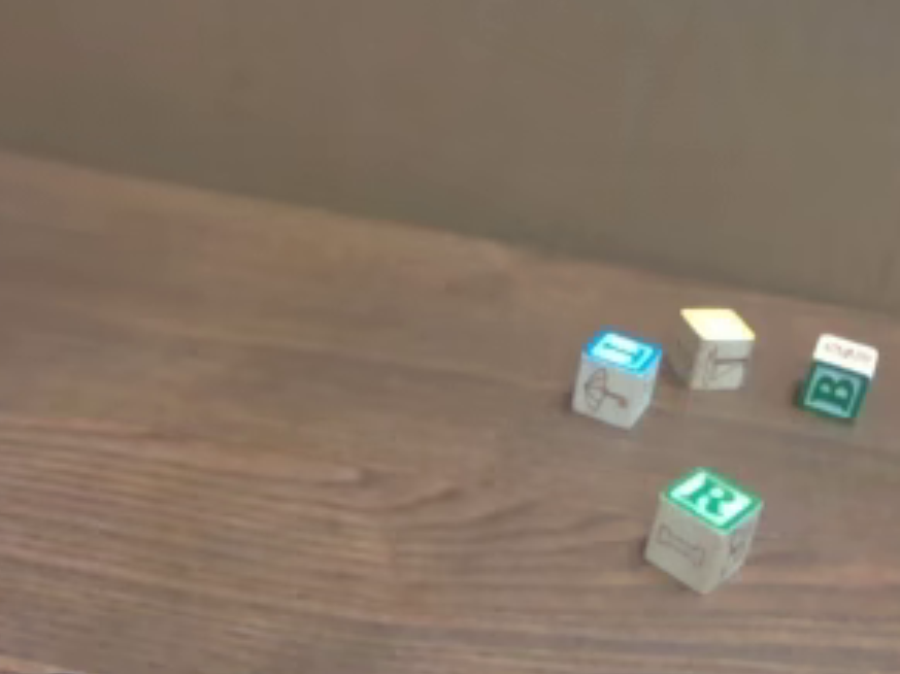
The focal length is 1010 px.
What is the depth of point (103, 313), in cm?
46.6
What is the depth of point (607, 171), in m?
0.603
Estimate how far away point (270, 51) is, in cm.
59.1
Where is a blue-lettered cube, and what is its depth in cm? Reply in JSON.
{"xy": [617, 360], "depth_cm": 45.0}
